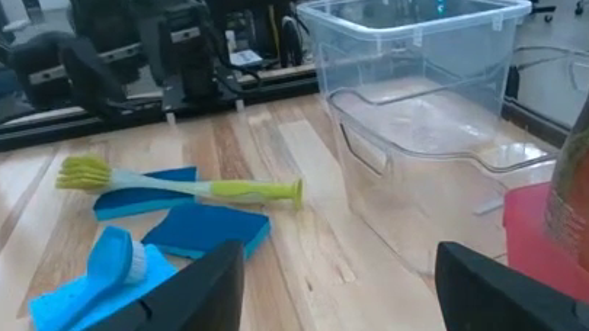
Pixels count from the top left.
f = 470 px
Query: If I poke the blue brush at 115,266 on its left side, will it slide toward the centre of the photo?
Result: yes
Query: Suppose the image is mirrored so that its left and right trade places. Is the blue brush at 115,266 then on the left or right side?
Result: right
